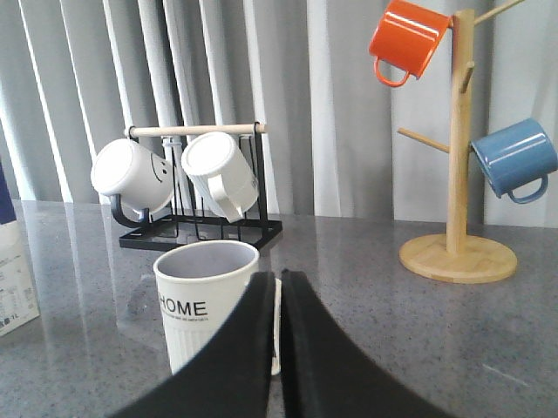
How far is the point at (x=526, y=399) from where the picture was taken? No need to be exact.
0.31 m

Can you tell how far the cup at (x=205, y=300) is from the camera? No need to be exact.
0.31 m

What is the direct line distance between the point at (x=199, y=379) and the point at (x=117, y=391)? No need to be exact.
0.33 m

